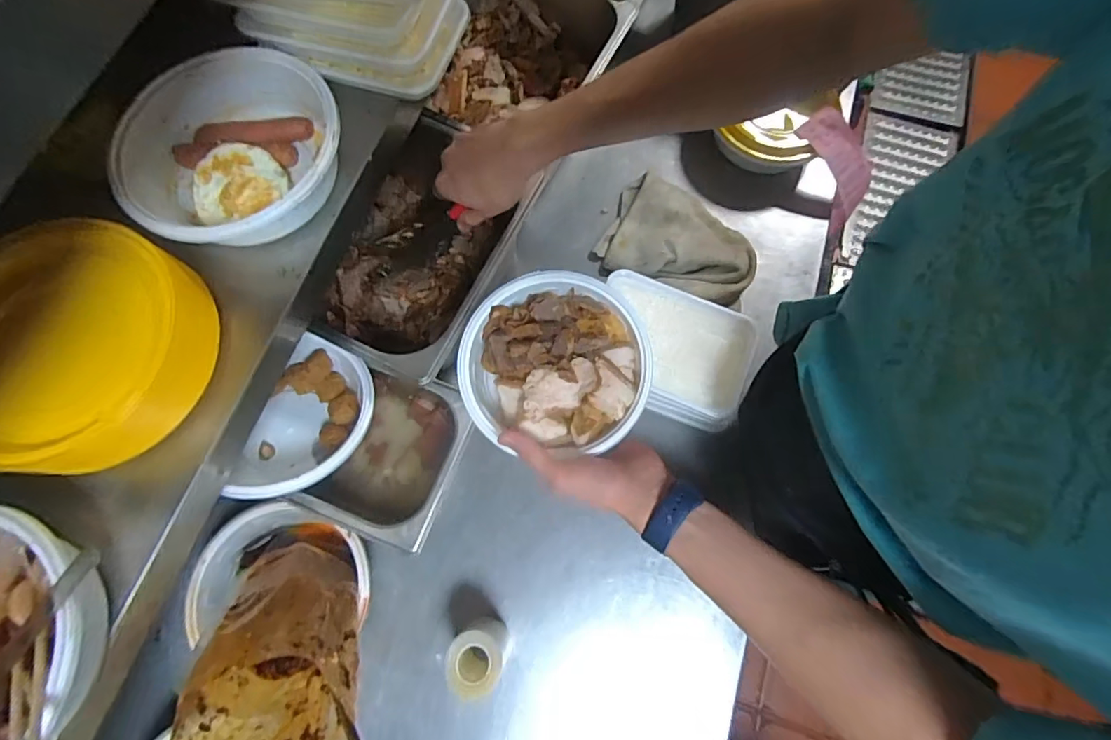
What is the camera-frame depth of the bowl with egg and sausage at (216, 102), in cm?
43.3
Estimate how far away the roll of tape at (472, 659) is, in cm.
51.7
